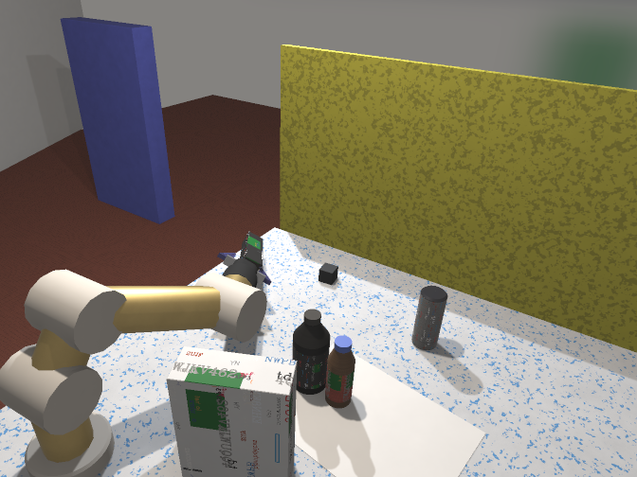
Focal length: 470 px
**Question:** Please report the distance between the lens and the can seen at (x=428, y=317).
[a] 175 centimeters
[b] 324 centimeters
[c] 94 centimeters
**Answer:** c

**Question:** Determine whether the spot at pixel (x=232, y=457) is located at a distance greater than 100 centimeters from the camera.
[a] Yes
[b] No
**Answer:** b

**Question:** Say the depth of the box seen at (x=252, y=249).
[a] 45 centimeters
[b] 172 centimeters
[c] 110 centimeters
[d] 71 centimeters
**Answer:** c

**Question:** Of the two, the spot at pixel (x=173, y=379) and the block seen at (x=328, y=273), which is closest to the camera?
[a] the spot at pixel (x=173, y=379)
[b] the block seen at (x=328, y=273)
**Answer:** a

**Question:** Say which is nearer to the lens: the spot at pixel (x=59, y=402) or the spot at pixel (x=323, y=360).
[a] the spot at pixel (x=323, y=360)
[b] the spot at pixel (x=59, y=402)
**Answer:** b

